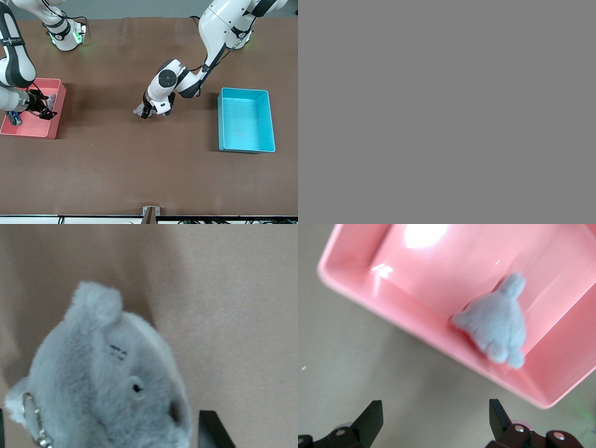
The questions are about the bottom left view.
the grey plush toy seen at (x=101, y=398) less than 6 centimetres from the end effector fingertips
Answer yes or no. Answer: yes
